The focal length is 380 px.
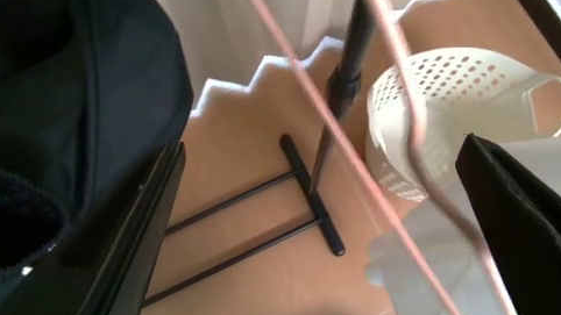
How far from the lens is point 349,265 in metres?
1.151

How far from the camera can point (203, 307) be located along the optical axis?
3.743 feet

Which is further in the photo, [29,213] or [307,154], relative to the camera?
[307,154]

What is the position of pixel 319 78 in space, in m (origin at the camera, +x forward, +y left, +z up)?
(1.317, -0.135, 0.272)

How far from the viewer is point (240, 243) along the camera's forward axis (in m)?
1.187

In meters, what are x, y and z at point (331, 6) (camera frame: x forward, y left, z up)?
(1.084, -0.144, 0.429)

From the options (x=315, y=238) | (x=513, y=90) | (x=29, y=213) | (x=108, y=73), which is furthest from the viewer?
(x=315, y=238)

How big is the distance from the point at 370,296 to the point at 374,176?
1.215ft

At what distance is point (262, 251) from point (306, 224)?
0.160m

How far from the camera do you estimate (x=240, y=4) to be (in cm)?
90.7

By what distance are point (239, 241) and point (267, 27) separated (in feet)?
2.095

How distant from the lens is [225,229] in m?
1.201

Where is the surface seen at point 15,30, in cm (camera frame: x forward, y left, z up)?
(28.4, 19.3, 9.3)

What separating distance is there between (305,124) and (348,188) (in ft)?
0.843

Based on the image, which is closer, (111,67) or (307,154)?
(111,67)

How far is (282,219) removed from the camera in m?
1.201

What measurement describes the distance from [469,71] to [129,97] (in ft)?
3.202

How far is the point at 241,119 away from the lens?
51.08 inches

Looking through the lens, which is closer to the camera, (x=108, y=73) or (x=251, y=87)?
(x=108, y=73)

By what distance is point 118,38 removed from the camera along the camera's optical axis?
338 millimetres

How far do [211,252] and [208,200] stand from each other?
0.165 metres

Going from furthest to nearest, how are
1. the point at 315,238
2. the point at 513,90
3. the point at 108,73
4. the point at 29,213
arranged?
the point at 315,238, the point at 513,90, the point at 108,73, the point at 29,213

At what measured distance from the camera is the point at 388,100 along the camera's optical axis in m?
1.157
